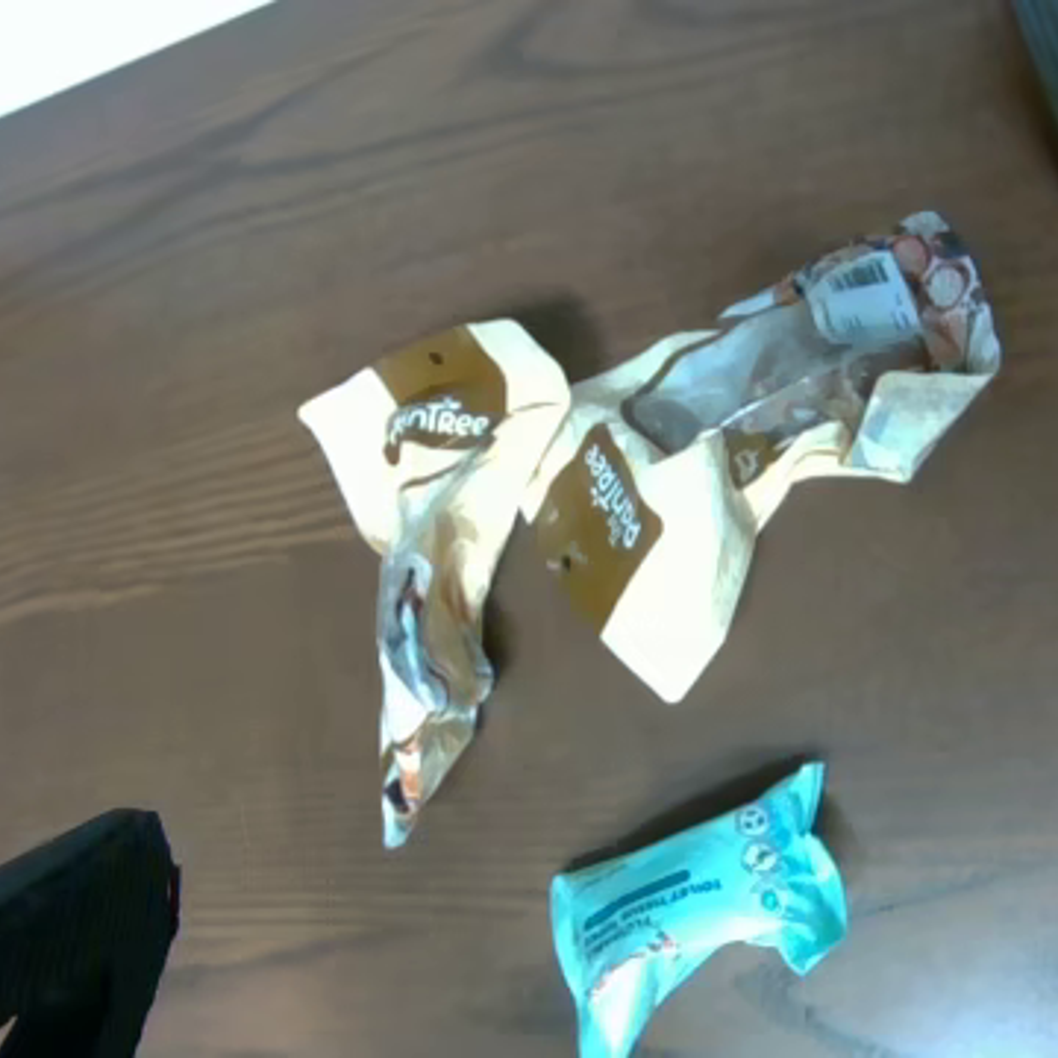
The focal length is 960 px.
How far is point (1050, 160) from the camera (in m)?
0.405
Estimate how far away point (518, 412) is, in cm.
41.5
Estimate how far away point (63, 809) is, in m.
0.500
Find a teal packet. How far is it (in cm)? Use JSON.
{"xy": [730, 883], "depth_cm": 34.0}
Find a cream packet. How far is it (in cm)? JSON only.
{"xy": [824, 392], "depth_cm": 37.4}
